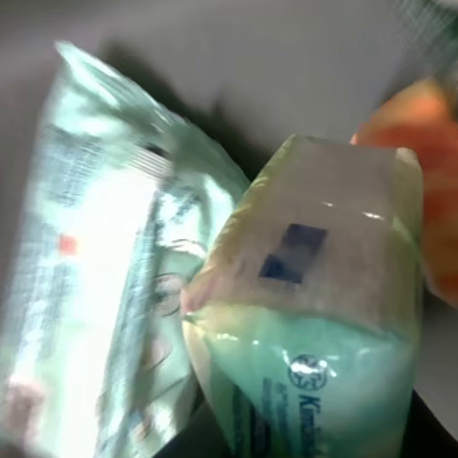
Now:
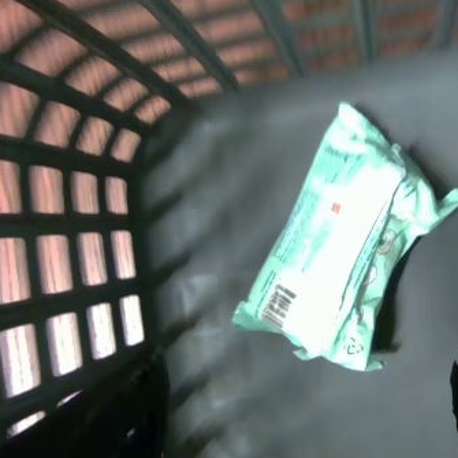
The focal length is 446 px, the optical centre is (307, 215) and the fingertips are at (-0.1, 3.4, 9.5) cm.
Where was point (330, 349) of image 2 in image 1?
out of view
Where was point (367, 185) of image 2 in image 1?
[110, 200]
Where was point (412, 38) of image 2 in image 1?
out of view
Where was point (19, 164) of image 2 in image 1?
out of view
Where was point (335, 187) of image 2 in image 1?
[65, 207]
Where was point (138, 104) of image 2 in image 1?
out of view
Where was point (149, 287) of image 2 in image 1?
out of view
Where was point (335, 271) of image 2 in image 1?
[91, 359]
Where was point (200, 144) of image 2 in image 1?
out of view
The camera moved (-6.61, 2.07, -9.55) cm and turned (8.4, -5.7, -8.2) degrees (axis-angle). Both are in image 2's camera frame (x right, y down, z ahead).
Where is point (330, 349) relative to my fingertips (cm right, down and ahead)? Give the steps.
Same point in image 1: out of view, so can't triangulate
Depth by eye ≈ 21.2 cm
Right of the camera = (x - centre x) · depth / focal length = (330 - 307) · 21.2 / 446 = 1.1 cm
Down from the camera = (y - centre y) · depth / focal length = (349 - 215) · 21.2 / 446 = 6.4 cm
From the fingertips = (right, down, depth) - fingertips = (1.1, 6.4, 21.2) - (-0.1, 3.4, 9.5) = (1.2, 3.0, 11.7) cm
Between the fingers? no
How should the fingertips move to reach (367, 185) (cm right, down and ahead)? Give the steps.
Same point in image 1: (110, 200)
Lens distortion: small
Without the rotation = (110, 200) rotated by (-8.4, 5.7, 8.2) degrees = (160, 241)
Parallax in x = 160 - 367 = -207 px
Pixels from centre = 160 - 307 = -147 px
Depth = (focal length · move right - pixels from centre · move ahead) / parallax = (446 · (-6.61) - (-147) · (-9.55)) / (-207) = (-2948.06 - 1403.85) / (-207) = -4351.91 / (-207) = 21.0 cm
Right of the camera = (x - centre x) · depth / focal length = (367 - 307) · 21.0 / 446 = 2.8 cm
Down from the camera = (y - centre y) · depth / focal length = (185 - 215) · 21.0 / 446 = -1.4 cm
From the fingertips = (right, down, depth) - fingertips = (2.8, -1.4, 21.0) - (-0.1, 3.4, 9.5) = (2.9, -4.8, 11.5) cm
Between the fingers? no
